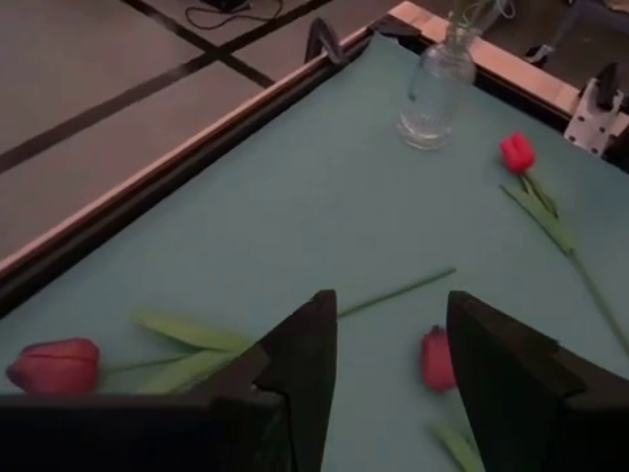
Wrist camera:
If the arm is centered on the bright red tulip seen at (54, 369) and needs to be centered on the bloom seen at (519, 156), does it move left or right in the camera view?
right

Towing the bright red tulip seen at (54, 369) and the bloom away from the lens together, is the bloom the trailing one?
no

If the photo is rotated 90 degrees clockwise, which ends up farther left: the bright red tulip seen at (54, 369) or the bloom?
the bright red tulip

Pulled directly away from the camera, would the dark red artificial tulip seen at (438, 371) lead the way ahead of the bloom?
no

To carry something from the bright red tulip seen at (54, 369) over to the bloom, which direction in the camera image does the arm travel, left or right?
right

